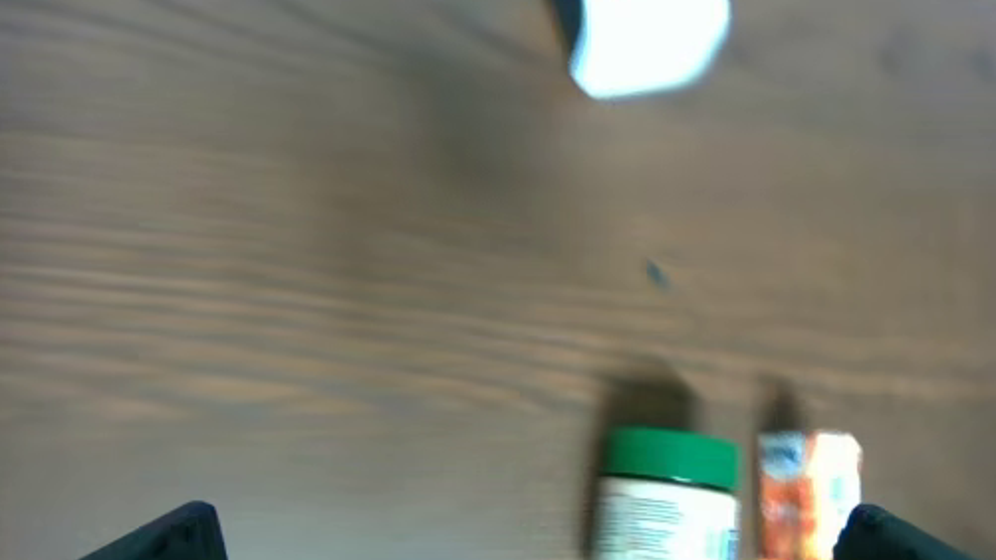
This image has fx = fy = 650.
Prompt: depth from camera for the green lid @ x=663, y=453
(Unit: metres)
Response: 0.304 m

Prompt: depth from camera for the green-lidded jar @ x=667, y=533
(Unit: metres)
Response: 0.291 m

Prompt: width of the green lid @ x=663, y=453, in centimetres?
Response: 2.4 cm

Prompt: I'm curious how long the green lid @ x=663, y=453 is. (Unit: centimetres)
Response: 6.3 cm

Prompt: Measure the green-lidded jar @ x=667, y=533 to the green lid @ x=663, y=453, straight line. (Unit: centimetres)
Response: 3.6 cm

